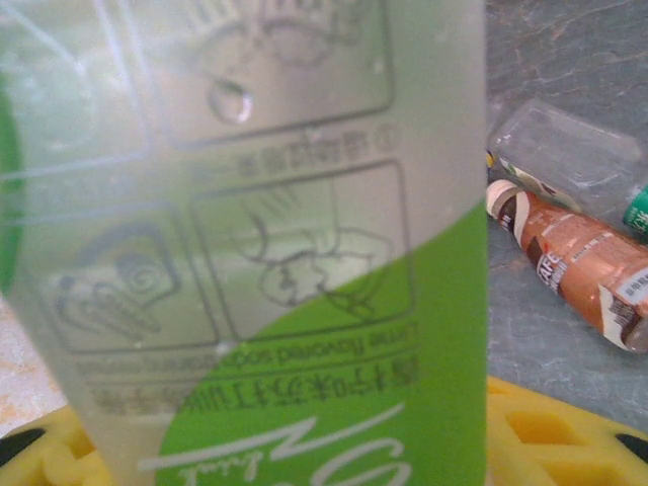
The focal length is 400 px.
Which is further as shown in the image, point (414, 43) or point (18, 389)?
point (18, 389)

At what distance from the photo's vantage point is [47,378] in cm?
64.4

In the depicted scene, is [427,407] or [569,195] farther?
[569,195]

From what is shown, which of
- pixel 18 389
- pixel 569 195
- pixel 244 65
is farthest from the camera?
pixel 18 389

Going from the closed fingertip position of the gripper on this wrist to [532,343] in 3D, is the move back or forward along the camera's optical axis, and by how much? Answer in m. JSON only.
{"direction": "forward", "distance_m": 0.212}

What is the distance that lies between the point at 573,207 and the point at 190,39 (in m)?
0.317

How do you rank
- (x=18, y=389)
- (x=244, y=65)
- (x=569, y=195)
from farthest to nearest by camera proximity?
1. (x=18, y=389)
2. (x=569, y=195)
3. (x=244, y=65)

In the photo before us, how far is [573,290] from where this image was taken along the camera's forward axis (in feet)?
0.858

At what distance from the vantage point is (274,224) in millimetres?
51

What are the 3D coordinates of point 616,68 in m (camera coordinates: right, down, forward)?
(0.263, -0.156, 0.357)

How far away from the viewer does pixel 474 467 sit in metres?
0.054

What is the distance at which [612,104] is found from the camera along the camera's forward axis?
1.135 ft

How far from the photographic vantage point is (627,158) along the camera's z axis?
0.891ft

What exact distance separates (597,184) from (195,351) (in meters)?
0.313

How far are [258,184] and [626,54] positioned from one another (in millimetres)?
447

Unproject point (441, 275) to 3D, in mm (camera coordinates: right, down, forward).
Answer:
(15, 5, 54)

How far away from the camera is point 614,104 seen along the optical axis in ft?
1.132

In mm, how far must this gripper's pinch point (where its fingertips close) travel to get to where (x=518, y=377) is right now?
262

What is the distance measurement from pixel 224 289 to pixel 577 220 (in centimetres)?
29.3

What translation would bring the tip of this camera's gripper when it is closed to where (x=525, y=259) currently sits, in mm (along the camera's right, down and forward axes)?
(167, -18, 240)

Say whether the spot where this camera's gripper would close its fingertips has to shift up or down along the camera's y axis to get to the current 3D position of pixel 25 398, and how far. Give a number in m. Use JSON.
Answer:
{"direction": "down", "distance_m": 0.219}

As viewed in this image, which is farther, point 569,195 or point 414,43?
point 569,195

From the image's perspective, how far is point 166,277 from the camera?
0.171 feet

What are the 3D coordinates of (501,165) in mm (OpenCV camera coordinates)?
(151, -65, 344)

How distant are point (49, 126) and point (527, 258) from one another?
351 millimetres

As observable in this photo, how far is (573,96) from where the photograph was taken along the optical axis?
37.1cm

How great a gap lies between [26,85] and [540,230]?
0.309 metres
